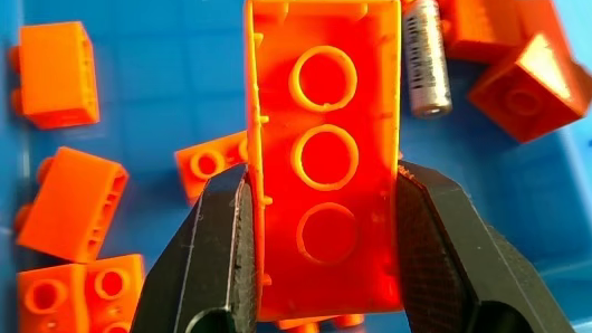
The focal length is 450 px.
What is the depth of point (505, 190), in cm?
16.3
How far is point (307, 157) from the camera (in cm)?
9.3
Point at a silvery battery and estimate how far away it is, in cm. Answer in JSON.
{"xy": [429, 83], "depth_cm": 15.7}
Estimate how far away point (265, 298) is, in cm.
8.9
